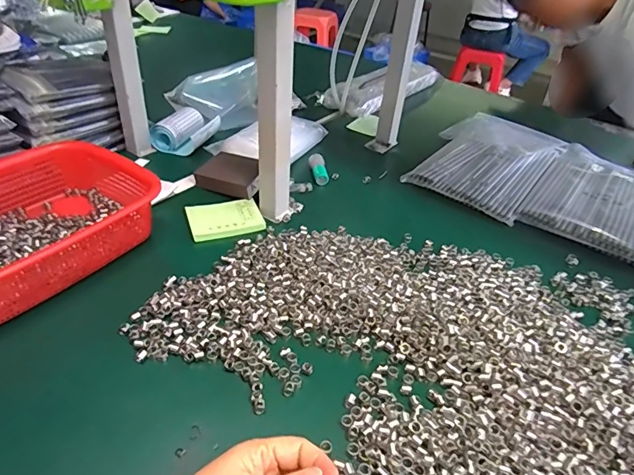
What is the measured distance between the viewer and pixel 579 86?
137.0 centimetres

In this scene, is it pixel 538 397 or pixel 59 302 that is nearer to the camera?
pixel 538 397

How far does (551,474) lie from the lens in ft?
1.194

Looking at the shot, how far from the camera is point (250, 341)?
45.0cm

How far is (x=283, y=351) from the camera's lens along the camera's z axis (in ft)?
1.457

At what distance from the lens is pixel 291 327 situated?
18.57 inches

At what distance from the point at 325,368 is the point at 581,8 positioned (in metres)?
1.273

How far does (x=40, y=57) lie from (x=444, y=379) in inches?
31.49

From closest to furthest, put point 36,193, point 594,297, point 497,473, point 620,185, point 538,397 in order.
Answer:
point 497,473 < point 538,397 < point 594,297 < point 36,193 < point 620,185

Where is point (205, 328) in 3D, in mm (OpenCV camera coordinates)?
(-113, 92, 460)

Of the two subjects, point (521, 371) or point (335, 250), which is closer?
point (521, 371)

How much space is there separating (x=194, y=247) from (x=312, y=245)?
151mm

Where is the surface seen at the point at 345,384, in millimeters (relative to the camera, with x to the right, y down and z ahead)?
(27, 139, 427)

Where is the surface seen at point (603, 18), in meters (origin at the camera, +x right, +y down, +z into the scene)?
(0.774, -0.592, 1.224)

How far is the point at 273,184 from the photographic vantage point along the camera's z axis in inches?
23.88

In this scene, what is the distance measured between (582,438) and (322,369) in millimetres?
231

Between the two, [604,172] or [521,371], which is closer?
[521,371]

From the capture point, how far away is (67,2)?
0.553 meters

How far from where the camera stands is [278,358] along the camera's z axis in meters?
0.439

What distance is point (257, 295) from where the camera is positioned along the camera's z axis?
0.495 metres

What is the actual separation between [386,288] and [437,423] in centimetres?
15.9

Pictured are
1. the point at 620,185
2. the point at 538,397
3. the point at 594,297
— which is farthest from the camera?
the point at 620,185

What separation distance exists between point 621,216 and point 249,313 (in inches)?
23.02
